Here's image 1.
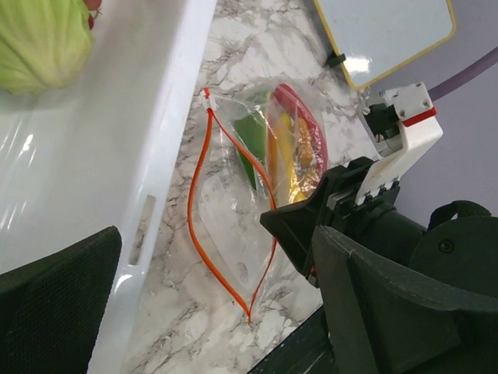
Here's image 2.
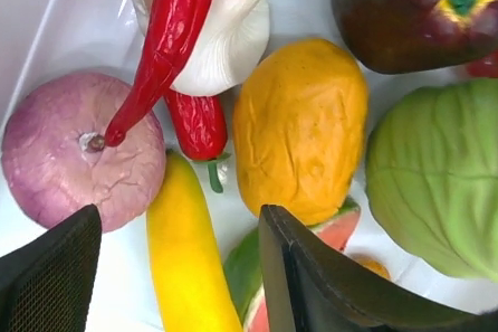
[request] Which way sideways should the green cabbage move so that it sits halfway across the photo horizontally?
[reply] left
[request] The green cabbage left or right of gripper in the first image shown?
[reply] left
